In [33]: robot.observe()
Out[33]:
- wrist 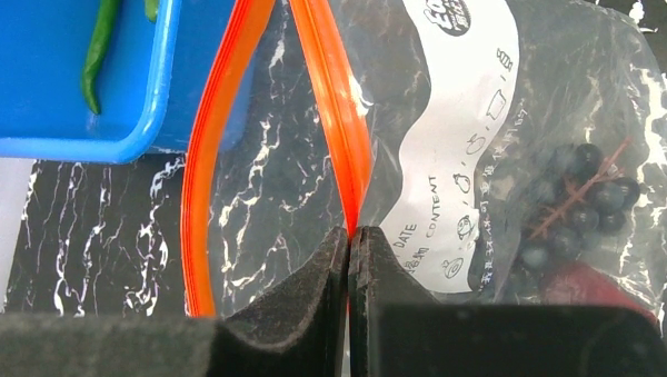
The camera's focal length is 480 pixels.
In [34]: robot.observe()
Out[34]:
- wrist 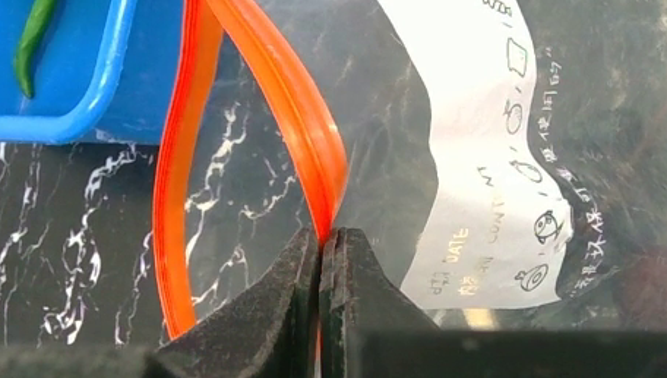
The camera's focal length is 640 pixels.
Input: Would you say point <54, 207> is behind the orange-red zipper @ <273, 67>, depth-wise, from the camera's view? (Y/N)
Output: Y
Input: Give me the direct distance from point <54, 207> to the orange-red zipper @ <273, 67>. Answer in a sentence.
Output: The actual distance between point <54, 207> and the orange-red zipper @ <273, 67> is close to 50 cm.
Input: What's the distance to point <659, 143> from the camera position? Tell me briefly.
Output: Looking through the camera, point <659, 143> is about 32 cm away.
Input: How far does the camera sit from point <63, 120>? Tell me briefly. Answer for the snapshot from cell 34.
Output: The image puts point <63, 120> at a depth of 39 cm.
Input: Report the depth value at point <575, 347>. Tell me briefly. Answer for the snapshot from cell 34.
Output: From the lens, point <575, 347> is about 3 cm away.
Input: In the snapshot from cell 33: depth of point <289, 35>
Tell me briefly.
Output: The camera sees point <289, 35> at a depth of 45 cm.
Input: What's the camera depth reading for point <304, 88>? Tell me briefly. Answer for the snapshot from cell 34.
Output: Along the camera's viewing axis, point <304, 88> is 13 cm out.
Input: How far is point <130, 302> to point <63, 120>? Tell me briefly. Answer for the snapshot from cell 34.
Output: Going straight from point <130, 302> to point <63, 120> covers 17 cm.
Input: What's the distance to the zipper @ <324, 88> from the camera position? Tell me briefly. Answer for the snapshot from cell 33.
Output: The camera depth at the zipper @ <324, 88> is 13 cm.
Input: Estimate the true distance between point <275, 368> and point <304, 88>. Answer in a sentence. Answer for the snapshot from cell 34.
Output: Taking depth into account, point <275, 368> and point <304, 88> are 7 cm apart.
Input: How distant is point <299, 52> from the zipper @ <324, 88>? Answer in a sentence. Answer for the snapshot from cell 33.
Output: Point <299, 52> lies at a distance from the zipper @ <324, 88> of about 33 cm.
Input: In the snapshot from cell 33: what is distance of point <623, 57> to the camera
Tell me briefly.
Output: The camera sees point <623, 57> at a depth of 30 cm.
